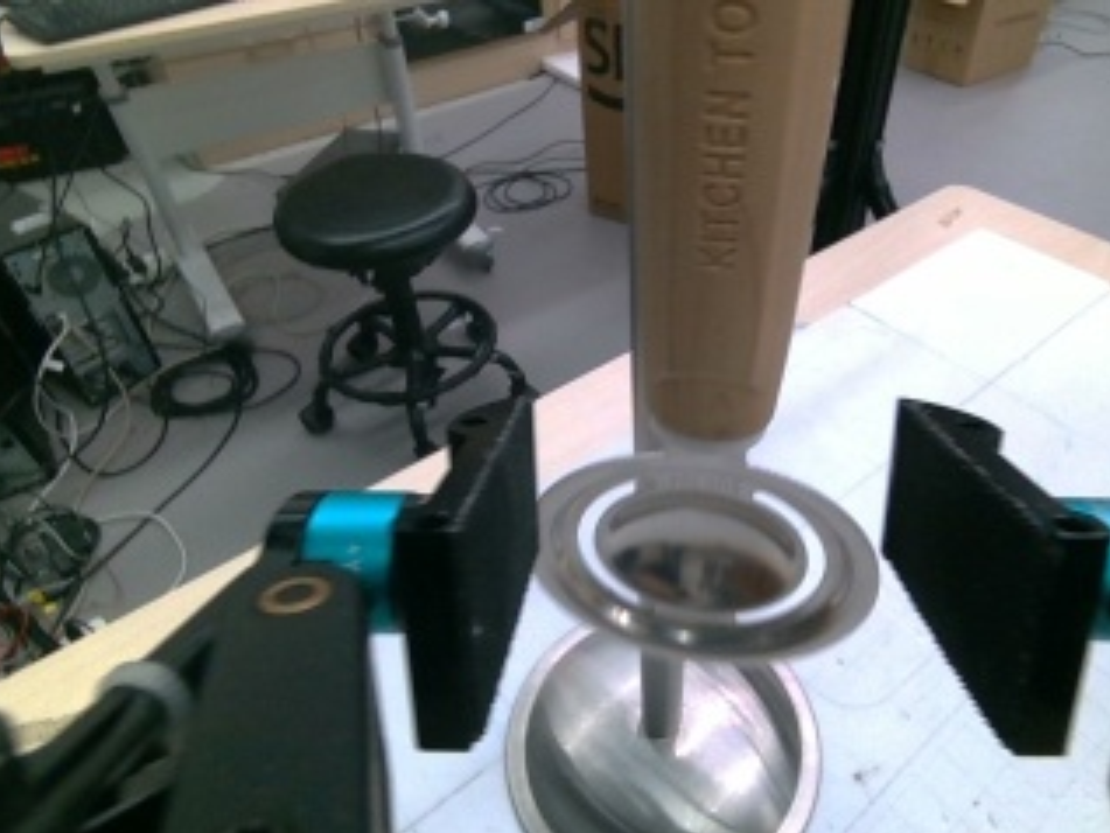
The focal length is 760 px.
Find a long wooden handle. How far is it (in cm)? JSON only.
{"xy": [730, 61], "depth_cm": 13.9}
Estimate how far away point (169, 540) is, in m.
1.252
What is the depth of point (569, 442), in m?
0.511
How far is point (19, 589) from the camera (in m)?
1.154
